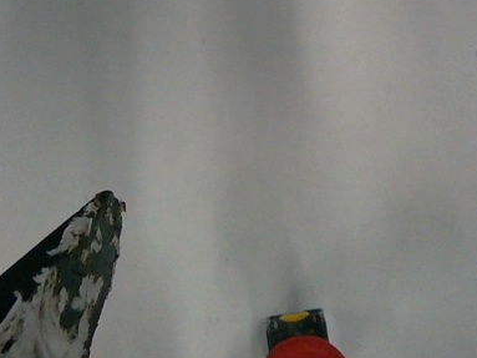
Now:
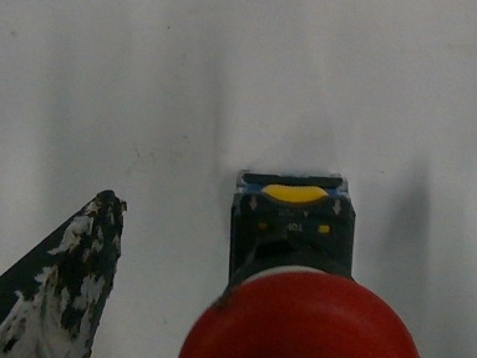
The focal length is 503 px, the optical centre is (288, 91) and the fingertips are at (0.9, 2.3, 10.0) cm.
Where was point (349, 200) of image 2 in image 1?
[325, 318]
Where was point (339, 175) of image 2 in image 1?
[320, 308]
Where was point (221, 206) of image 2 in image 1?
[260, 340]
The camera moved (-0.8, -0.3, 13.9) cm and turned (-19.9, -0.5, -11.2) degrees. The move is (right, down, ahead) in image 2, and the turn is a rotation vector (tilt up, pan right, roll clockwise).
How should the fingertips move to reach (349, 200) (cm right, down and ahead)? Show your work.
In image 1: (325, 318)
Lens distortion: too large to triangulate
Depth ≈ 12.0 cm
Right of the camera = (x - centre x) × depth / focal length = (349 - 288) × 12.0 / 503 = 1.5 cm
Down from the camera = (y - centre y) × depth / focal length = (200 - 91) × 12.0 / 503 = 2.6 cm
From the fingertips = (right, down, depth) - fingertips = (1.5, 2.6, 12.0) - (0.9, 2.3, 10.0) = (0.6, 0.3, 2.0) cm
Would the fingertips close on that exact spot? no
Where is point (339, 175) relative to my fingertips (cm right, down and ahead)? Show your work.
In image 1: (320, 308)
Lens distortion: too large to triangulate
Depth ≈ 13.8 cm
Right of the camera = (x - centre x) × depth / focal length = (339 - 288) × 13.8 / 503 = 1.4 cm
Down from the camera = (y - centre y) × depth / focal length = (175 - 91) × 13.8 / 503 = 2.3 cm
From the fingertips = (right, down, depth) - fingertips = (1.4, 2.3, 13.8) - (0.9, 2.3, 10.0) = (0.5, 0.0, 3.8) cm
Would the fingertips close on that exact spot? no
